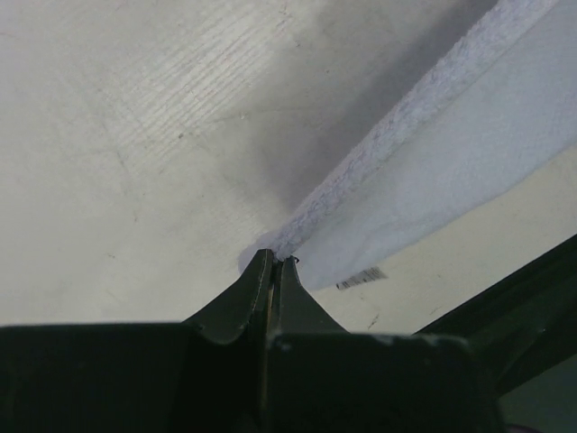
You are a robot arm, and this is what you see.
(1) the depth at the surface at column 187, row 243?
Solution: Roughly 0.286m
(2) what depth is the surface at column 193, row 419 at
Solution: Roughly 0.042m
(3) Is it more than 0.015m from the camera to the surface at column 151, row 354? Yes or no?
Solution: Yes
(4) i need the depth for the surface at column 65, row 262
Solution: Roughly 0.283m
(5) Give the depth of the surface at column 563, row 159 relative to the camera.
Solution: Roughly 0.288m
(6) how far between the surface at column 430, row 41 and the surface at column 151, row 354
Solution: Roughly 0.279m
